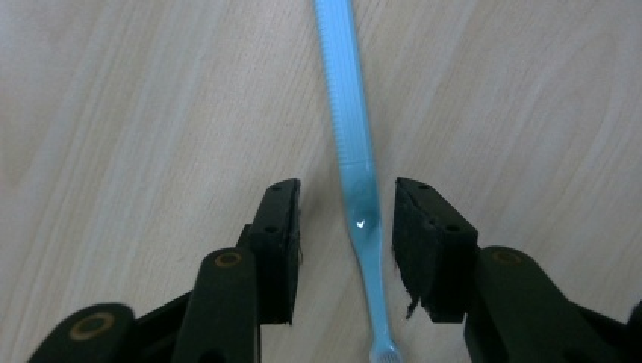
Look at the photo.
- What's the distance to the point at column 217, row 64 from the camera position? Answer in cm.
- Maybe 12.3 cm.
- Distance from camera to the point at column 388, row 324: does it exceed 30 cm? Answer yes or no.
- No.
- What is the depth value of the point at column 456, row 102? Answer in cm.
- About 12.4 cm.
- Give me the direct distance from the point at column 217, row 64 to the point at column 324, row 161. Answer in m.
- Close to 0.054 m.
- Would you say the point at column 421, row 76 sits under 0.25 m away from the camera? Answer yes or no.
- Yes.
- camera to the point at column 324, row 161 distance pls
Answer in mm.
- The depth is 127 mm.
